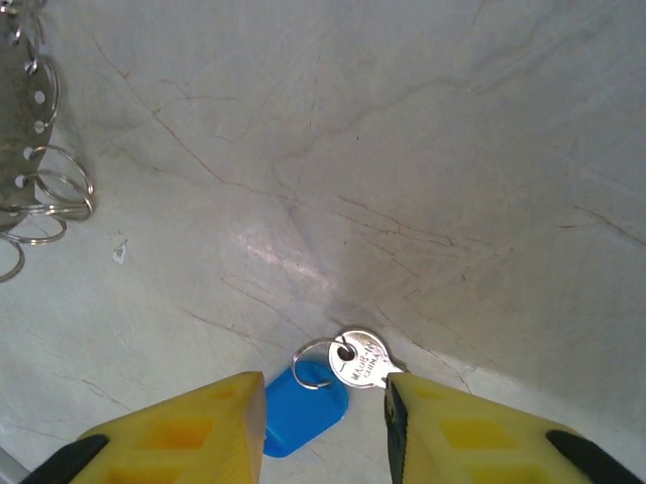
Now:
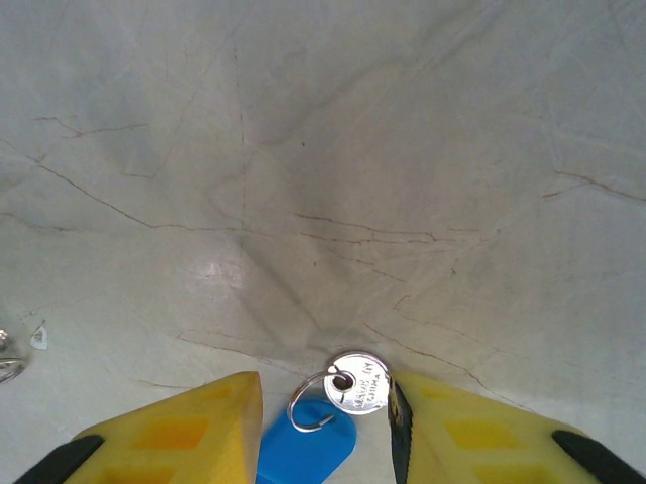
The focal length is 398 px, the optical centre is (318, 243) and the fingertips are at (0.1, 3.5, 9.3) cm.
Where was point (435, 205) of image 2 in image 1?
[458, 213]
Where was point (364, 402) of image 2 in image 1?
[360, 376]
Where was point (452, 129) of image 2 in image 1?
[486, 149]
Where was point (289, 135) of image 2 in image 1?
[347, 128]
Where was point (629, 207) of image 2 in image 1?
[640, 253]
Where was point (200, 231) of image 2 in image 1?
[259, 194]
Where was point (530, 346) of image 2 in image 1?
[522, 366]
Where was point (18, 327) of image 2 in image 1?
[107, 241]
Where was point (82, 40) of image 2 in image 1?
[207, 26]
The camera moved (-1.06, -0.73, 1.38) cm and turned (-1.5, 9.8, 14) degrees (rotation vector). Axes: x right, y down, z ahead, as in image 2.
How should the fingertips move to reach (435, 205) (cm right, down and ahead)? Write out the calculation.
Match in image 1: (458, 213)
Lens distortion: small
Without the rotation = (458, 213) rotated by (1.5, -9.8, -14) degrees = (374, 180)
Parallax in x = 374 - 435 = -61 px
Pixels from centre = 374 - 318 = 56 px
Depth = (focal length × move right - pixels from centre × move ahead) / parallax = (398 × (-1.06) - 56 × 1.38) / (-61) = (-421.88 - 77.28) / (-61) = -499.16 / (-61) = 8.2 cm
Right of the camera = (x - centre x) × depth / focal length = (435 - 318) × 8.2 / 398 = 2.4 cm
Down from the camera = (y - centre y) × depth / focal length = (205 - 243) × 8.2 / 398 = -0.8 cm
From the fingertips = (right, down, depth) - fingertips = (2.4, -0.8, 8.2) - (0.1, 3.5, 9.3) = (2.3, -4.3, -1.1) cm
Is that point where the fingertips would close? no
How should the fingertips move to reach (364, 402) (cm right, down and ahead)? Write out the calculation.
Match in image 1: (360, 376)
Lens distortion: small
Without the rotation = (360, 376) rotated by (1.5, -9.8, -14) degrees = (321, 358)
Parallax in y = 358 - 402 = -44 px
Pixels from centre = 358 - 243 = 115 px
Depth = (focal length × move down - pixels from centre × move ahead) / parallax = (398 × (-0.73) - 115 × 1.38) / (-44) = (-290.54 - 158.7) / (-44) = -449.24 / (-44) = 10.2 cm
Right of the camera = (x - centre x) × depth / focal length = (364 - 318) × 10.2 / 398 = 1.2 cm
Down from the camera = (y - centre y) × depth / focal length = (402 - 243) × 10.2 / 398 = 4.1 cm
From the fingertips = (right, down, depth) - fingertips = (1.2, 4.1, 10.2) - (0.1, 3.5, 9.3) = (1.1, 0.6, 0.9) cm
Is that point where the fingertips would close? maybe
